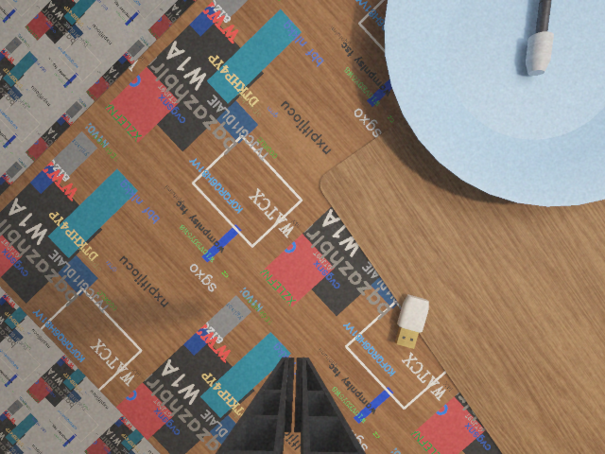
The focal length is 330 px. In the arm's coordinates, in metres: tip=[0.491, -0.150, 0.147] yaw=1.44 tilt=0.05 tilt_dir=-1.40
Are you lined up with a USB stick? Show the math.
USB stick: at (411, 321)
Spot straight below the gripper: (304, 305)
Gap right in the picture: about 0.070 m
Gap up in the picture: about -0.004 m
Picture right, in the arm's axes = (cos(yaw), sin(yaw)) = (cos(1.44), sin(1.44)) = (0.130, 0.991)
Picture up, in the arm's axes = (-sin(yaw), cos(yaw)) = (-0.991, 0.130)
Move = gap right * picture right + gap up * picture up = 0.070 * (0.130, 0.991) + (-0.004) * (-0.991, 0.130) = (0.013, 0.069) m
Target = tip + move = (0.491, -0.150) + (0.013, 0.069) = (0.504, -0.081) m
Distance to move = sqrt(0.013^2 + 0.069^2) = 0.070 m
Lined up (within 0.02 m)? 0.070 >= 0.02, so no
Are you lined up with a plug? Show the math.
Plug: at (540, 42)
Spot straight below the gripper: (304, 305)
Gap right in the picture: about 0.134 m
Gap up in the picture: about 0.170 m
Picture right, in the arm's axes = (cos(yaw), sin(yaw)) = (cos(1.44), sin(1.44)) = (0.130, 0.991)
Picture up, in the arm's axes = (-sin(yaw), cos(yaw)) = (-0.991, 0.130)
Move = gap right * picture right + gap up * picture up = 0.134 * (0.130, 0.991) + 0.170 * (-0.991, 0.130) = (-0.151, 0.155) m
Target = tip + move = (0.491, -0.150) + (-0.151, 0.155) = (0.340, 0.005) m
Distance to move = sqrt((-0.151)^2 + 0.155^2) = 0.216 m
Lined up (within 0.02 m)? 0.216 >= 0.02, so no
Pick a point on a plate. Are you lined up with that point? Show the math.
Plate: at (564, 115)
Spot straight below the gripper: (304, 305)
Gap right in the picture: about 0.160 m
Gap up in the picture: about 0.131 m
Picture right, in the arm's axes = (cos(yaw), sin(yaw)) = (cos(1.44), sin(1.44)) = (0.130, 0.991)
Picture up, in the arm's axes = (-sin(yaw), cos(yaw)) = (-0.991, 0.130)
Move = gap right * picture right + gap up * picture up = 0.160 * (0.130, 0.991) + 0.131 * (-0.991, 0.130) = (-0.109, 0.176) m
Target = tip + move = (0.491, -0.150) + (-0.109, 0.176) = (0.382, 0.026) m
Distance to move = sqrt((-0.109)^2 + 0.176^2) = 0.207 m
Lined up (within 0.02 m)? 0.207 >= 0.02, so no
